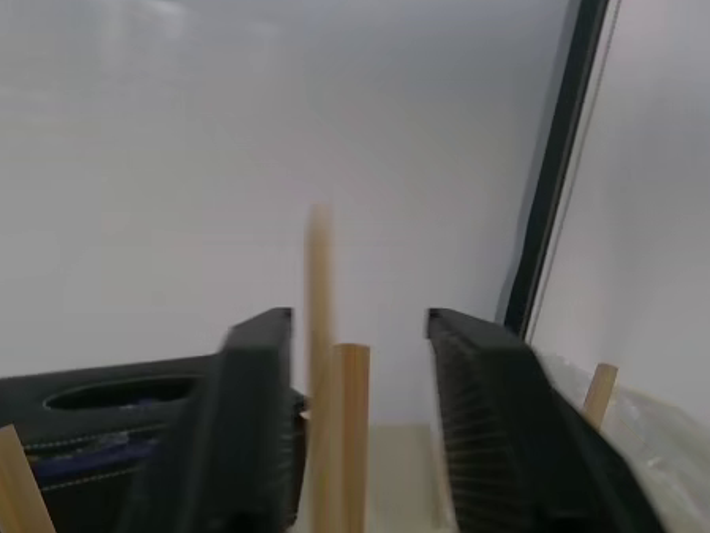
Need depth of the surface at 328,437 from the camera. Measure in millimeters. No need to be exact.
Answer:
120 millimeters
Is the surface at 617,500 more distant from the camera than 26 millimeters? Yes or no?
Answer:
Yes
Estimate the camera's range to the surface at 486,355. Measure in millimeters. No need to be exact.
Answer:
78 millimeters
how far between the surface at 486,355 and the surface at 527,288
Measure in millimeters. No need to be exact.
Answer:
871 millimeters
